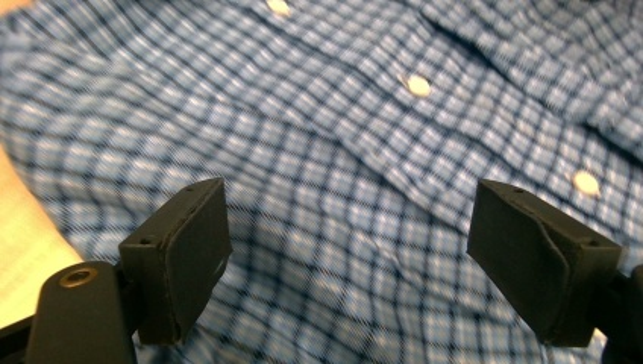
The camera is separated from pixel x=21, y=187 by 12.9 cm.
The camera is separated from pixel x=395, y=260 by 11.7 cm.
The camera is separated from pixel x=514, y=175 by 14.0 cm.
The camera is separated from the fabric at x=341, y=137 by 13.3 cm.
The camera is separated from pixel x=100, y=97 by 11.7 cm.
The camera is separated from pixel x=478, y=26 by 17.8 cm.
